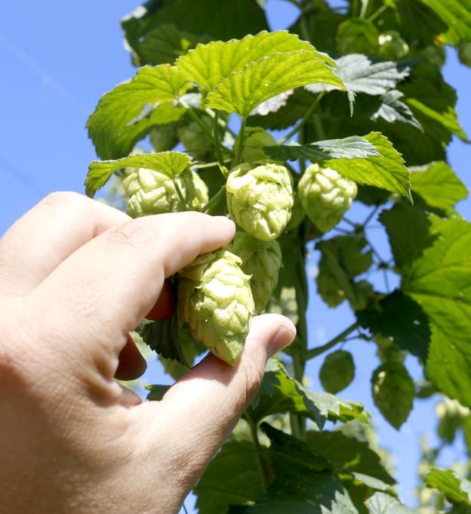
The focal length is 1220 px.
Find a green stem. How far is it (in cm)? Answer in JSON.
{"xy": [258, 453], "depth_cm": 62.9}
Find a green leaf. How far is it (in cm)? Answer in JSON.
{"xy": [237, 56], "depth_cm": 51.4}
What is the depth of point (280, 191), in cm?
47.4
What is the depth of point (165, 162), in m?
0.491
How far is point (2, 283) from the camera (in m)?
0.415
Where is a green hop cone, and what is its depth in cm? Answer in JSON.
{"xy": [217, 304], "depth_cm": 43.7}
